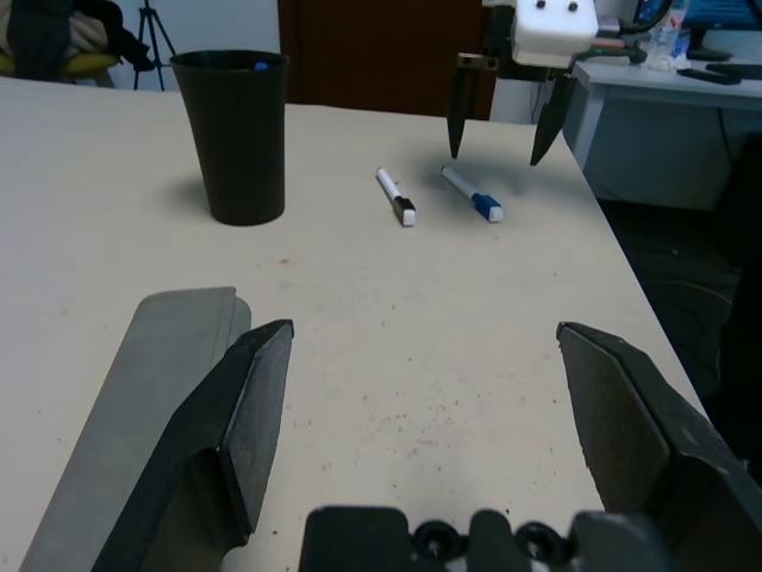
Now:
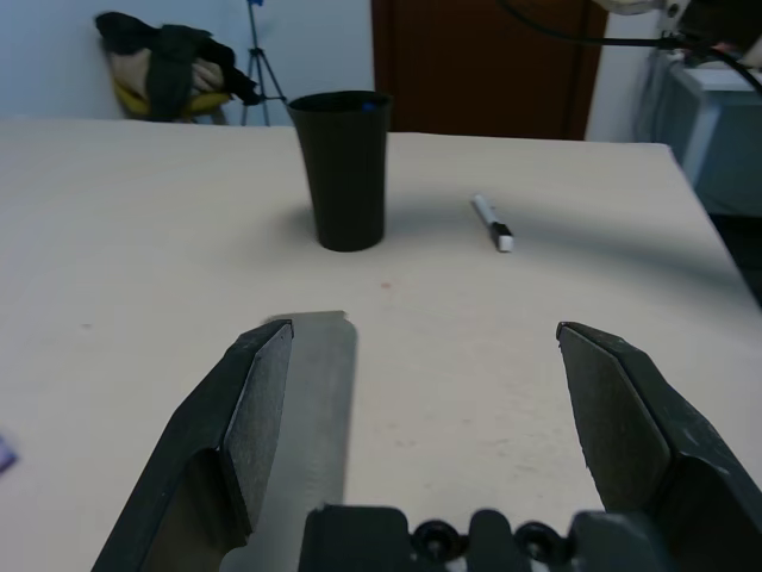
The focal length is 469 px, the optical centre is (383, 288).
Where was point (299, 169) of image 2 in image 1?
[192, 139]
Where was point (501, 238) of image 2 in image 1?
[405, 213]
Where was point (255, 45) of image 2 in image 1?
[146, 5]
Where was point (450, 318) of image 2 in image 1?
[351, 293]
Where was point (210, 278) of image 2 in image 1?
[82, 254]
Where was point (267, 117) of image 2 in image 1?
[162, 86]
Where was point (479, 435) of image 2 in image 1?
[377, 411]
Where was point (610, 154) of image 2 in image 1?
[509, 135]
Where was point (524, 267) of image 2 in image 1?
[426, 242]
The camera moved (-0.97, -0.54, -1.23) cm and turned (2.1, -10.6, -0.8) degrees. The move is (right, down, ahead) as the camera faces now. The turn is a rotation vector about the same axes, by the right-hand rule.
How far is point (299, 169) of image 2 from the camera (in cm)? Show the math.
Match in image 1: (192, 139)
Lens distortion: small
Corrected for the turn = (192, 139) rotated by (-2.1, 10.6, 0.8) degrees = (290, 163)
Shift in x = 290 - 299 = -9 px, too small to triangulate
Depth ≈ 57.9 cm
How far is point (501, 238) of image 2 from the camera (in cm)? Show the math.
Match in image 1: (405, 213)
Lens distortion: small
Corrected for the turn = (405, 213) rotated by (-2.1, 10.6, 0.8) degrees = (494, 230)
Shift in y = 230 - 238 = -8 px, too small to triangulate
Depth ≈ 37.5 cm
